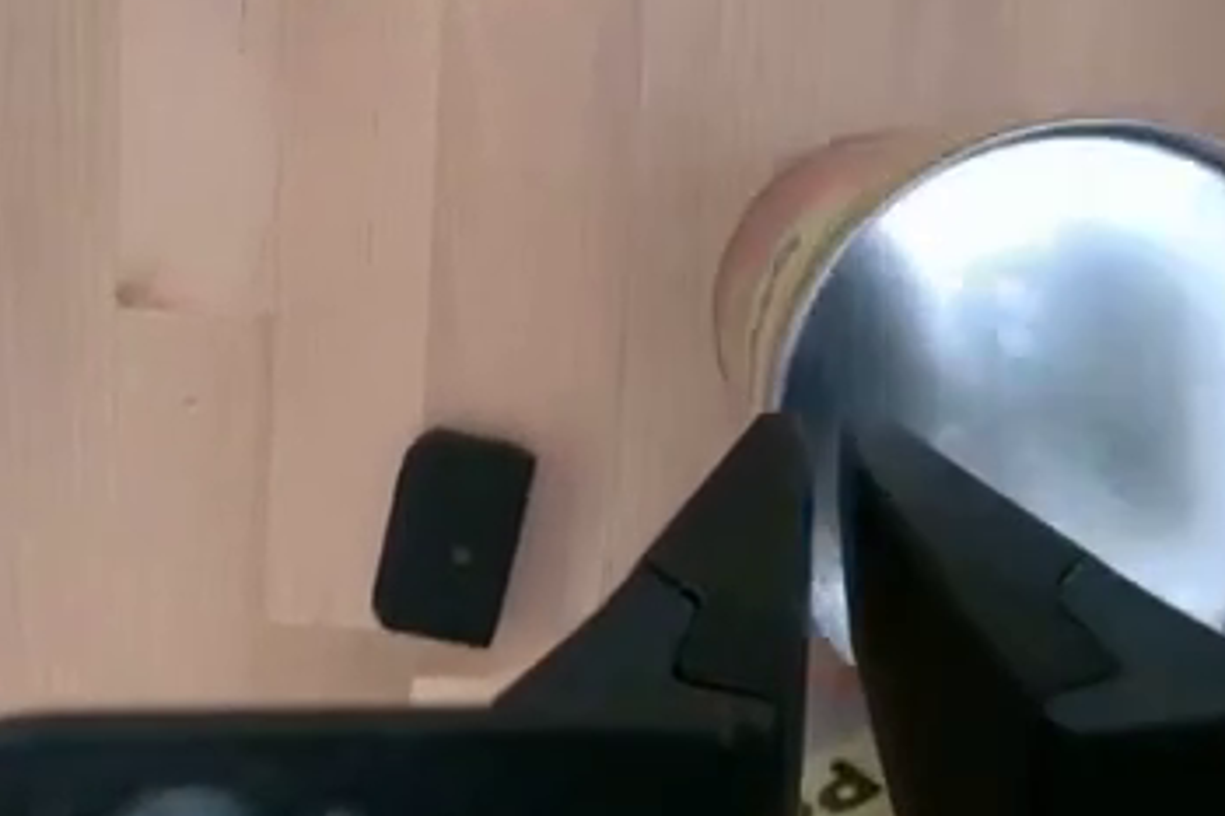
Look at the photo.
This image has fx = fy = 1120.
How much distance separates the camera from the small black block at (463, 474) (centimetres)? 34.0 centimetres.
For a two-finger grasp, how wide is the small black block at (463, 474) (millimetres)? 38 millimetres.
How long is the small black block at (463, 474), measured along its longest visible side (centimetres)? 6.0 centimetres.
